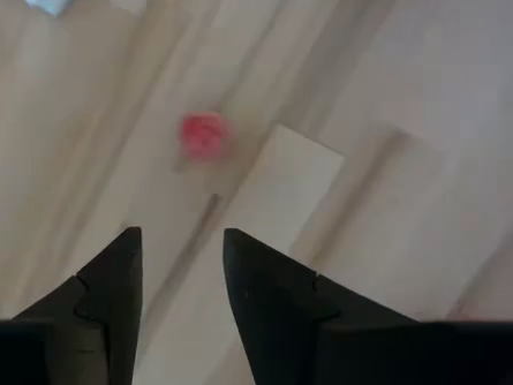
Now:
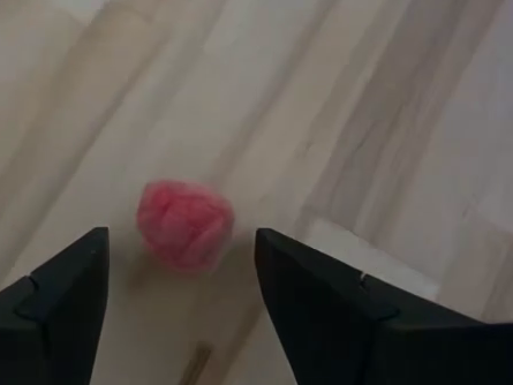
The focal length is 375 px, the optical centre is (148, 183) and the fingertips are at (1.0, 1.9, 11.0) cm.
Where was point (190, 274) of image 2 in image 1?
[206, 161]
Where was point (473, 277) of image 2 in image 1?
[365, 152]
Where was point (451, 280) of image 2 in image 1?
[353, 154]
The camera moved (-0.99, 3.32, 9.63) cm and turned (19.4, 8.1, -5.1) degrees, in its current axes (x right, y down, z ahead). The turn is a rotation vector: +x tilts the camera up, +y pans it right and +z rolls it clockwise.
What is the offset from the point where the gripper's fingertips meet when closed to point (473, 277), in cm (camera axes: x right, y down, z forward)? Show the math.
Match in image 1: (365, 152)
Lens distortion: small
Without the rotation = (365, 152) rotated by (-19.4, -8.1, 5.1) degrees = (302, 296)
Shift in x = 302 - 473 = -171 px
Pixels from centre = 302 - 148 = 154 px
Depth = (focal length * move right - pixels from centre * move ahead) / shift = (375 * (-0.99) - 154 * 9.63) / (-171) = (-371.25 - 1483.02) / (-171) = -1854.27 / (-171) = 10.8 cm
Right of the camera = (x - centre x) * depth / focal length = (473 - 148) * 10.8 / 375 = 9.4 cm
Down from the camera = (y - centre y) * depth / focal length = (277 - 183) * 10.8 / 375 = 2.7 cm
From the fingertips = (right, down, depth) - fingertips = (9.4, 2.7, 10.8) - (1.0, 1.9, 11.0) = (8.4, 0.8, -0.2) cm
Would the fingertips close on that exact spot? no
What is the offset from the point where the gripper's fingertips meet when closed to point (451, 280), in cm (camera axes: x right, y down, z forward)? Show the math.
Match in image 1: (353, 154)
Lens distortion: small
Without the rotation = (353, 154) rotated by (-19.4, -8.1, 5.1) degrees = (291, 297)
Shift in x = 291 - 451 = -160 px
Pixels from centre = 291 - 148 = 143 px
Depth = (focal length * move right - pixels from centre * move ahead) / shift = (375 * (-0.99) - 143 * 9.63) / (-160) = (-371.25 - 1377.09) / (-160) = -1748.34 / (-160) = 10.9 cm
Right of the camera = (x - centre x) * depth / focal length = (451 - 148) * 10.9 / 375 = 8.8 cm
Down from the camera = (y - centre y) * depth / focal length = (280 - 183) * 10.9 / 375 = 2.8 cm
From the fingertips = (right, down, depth) - fingertips = (8.8, 2.8, 10.9) - (1.0, 1.9, 11.0) = (7.8, 0.9, -0.1) cm
Would the fingertips close on that exact spot? no
